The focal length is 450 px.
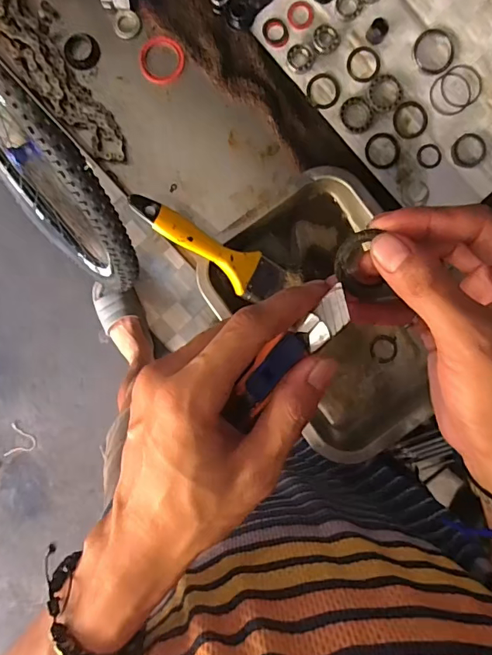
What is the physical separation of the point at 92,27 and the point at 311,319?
1.378ft

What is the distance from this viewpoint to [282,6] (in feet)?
1.507

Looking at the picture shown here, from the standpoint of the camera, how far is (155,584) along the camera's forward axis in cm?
22.6

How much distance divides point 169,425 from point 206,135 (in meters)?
0.359

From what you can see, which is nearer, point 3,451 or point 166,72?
point 166,72

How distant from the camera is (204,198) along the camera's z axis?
1.559 feet

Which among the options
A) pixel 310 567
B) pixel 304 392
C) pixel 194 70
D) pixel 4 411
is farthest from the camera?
pixel 4 411

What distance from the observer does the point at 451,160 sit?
1.568ft

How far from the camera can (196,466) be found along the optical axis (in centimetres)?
20.6

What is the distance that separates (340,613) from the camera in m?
0.235

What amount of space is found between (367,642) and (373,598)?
0.028 m

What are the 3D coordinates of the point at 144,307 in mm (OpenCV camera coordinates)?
(-307, -59, 1362)

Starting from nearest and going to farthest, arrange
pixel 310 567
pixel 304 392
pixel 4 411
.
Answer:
1. pixel 304 392
2. pixel 310 567
3. pixel 4 411

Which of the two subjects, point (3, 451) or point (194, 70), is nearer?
point (194, 70)

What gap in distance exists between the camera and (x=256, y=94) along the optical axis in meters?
0.460

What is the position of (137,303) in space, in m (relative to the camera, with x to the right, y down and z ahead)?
(-0.323, -0.070, 1.348)

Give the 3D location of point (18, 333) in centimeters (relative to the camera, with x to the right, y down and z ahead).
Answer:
(-68.3, 1.8, 135.8)

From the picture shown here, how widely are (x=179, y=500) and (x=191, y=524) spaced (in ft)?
0.046

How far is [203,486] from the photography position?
208mm

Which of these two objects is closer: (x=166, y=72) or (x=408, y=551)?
(x=408, y=551)

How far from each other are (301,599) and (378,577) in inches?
1.90

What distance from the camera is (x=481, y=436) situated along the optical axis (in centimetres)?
21.2

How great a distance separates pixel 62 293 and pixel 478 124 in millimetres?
1169
